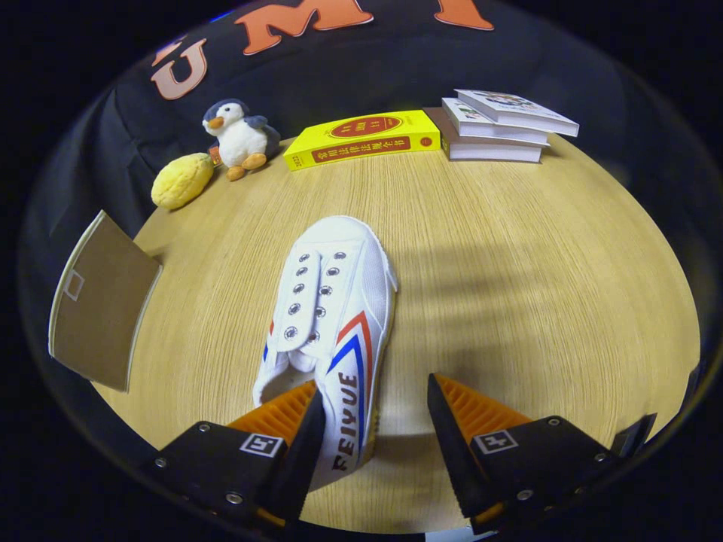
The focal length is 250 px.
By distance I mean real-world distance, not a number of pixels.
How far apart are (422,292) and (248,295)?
0.182 m

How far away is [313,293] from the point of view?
0.513 feet

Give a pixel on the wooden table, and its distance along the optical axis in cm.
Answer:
(527, 301), 17.6 cm

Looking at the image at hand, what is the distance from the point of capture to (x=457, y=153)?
31.3 cm

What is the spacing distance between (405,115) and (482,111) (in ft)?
0.545

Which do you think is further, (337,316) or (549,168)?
(549,168)

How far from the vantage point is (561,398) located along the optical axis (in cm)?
11.8

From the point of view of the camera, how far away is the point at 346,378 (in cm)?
12.2

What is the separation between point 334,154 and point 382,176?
11.6 cm

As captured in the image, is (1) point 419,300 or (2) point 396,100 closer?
(1) point 419,300

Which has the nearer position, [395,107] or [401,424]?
[401,424]

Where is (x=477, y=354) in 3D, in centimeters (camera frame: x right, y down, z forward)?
(8.8, 7.3, 16.2)

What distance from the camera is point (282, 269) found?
0.262 metres

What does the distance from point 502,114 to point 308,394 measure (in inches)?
17.14

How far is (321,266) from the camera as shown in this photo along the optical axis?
17.5cm

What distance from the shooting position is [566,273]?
0.180 metres

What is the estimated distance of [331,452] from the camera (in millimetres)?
94

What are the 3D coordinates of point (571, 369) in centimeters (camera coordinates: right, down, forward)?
(16.8, 9.0, 12.9)
